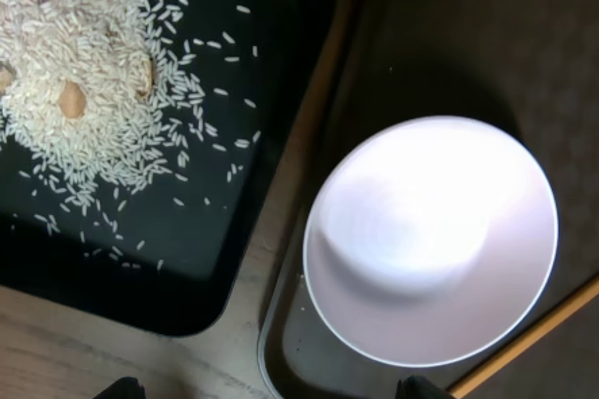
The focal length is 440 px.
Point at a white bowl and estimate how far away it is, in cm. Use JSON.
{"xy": [432, 231], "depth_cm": 24.2}
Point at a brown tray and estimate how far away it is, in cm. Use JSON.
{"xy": [579, 61], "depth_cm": 22.8}
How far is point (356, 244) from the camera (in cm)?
24.2
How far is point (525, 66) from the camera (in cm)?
22.7
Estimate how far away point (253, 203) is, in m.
0.235
